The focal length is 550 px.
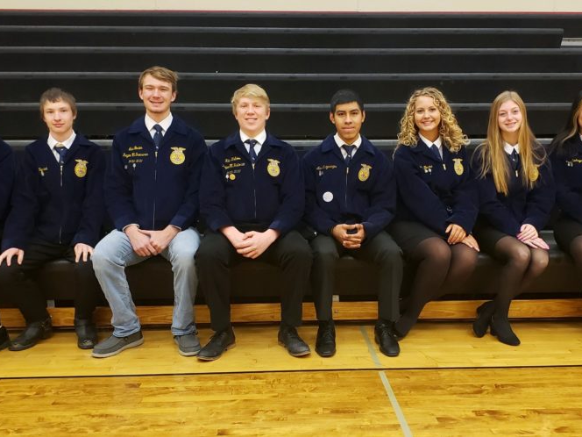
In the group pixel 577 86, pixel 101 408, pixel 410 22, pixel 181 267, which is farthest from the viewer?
pixel 410 22

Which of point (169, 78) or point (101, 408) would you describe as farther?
point (169, 78)

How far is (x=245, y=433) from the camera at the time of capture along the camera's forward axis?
1.38 metres

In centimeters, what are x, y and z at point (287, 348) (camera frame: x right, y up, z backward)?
(-1, -45, -191)

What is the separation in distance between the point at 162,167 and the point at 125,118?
2.70 ft

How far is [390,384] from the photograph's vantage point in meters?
1.63

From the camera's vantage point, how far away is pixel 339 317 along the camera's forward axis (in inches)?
83.9

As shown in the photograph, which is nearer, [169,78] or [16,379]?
[16,379]

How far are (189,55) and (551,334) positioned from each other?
2426 millimetres

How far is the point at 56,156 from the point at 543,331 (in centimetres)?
194

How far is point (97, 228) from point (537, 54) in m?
2.66

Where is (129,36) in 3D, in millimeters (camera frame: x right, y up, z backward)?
(-1046, 1182, -3642)

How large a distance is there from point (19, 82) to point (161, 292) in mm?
1659

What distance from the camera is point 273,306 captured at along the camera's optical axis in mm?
2126

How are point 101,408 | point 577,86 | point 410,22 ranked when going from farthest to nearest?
point 410,22 → point 577,86 → point 101,408

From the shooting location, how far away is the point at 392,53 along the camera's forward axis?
3.25m

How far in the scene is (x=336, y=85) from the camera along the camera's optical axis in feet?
9.85

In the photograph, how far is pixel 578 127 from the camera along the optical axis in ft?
7.08

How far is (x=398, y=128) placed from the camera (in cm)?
274

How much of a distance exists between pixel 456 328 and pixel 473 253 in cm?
33

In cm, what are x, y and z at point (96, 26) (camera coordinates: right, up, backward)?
(-131, 129, -380)

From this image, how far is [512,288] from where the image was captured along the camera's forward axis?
6.38 ft

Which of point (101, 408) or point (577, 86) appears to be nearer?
point (101, 408)
